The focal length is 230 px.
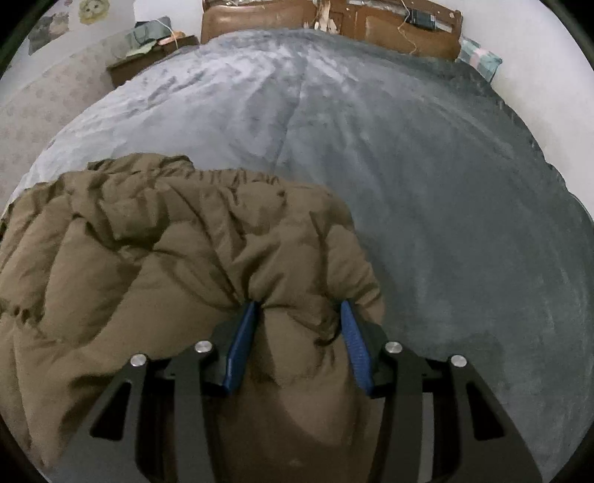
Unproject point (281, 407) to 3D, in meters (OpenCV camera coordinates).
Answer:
(-0.007, 0.071, 0.084)

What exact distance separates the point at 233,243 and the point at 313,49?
3.242 feet

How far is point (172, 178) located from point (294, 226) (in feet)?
0.337

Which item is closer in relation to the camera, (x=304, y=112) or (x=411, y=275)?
(x=411, y=275)

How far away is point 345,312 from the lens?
0.110 m

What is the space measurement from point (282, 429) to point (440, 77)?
1290 mm

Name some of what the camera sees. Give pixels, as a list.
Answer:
- headboard [371, 26]

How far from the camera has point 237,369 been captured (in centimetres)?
7.3

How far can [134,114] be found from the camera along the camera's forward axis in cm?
35.8

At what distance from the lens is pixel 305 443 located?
0.235 ft

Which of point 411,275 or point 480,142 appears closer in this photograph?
point 411,275

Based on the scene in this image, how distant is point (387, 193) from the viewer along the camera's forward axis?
250 mm

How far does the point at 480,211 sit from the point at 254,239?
305 millimetres

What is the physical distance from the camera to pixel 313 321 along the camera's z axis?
10.9 centimetres

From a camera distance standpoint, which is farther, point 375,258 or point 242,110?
point 242,110

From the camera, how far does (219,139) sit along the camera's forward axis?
290mm

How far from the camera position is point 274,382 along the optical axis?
3.71 inches

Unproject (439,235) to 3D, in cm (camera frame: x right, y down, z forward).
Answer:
(15.6, -1.3, 22.1)
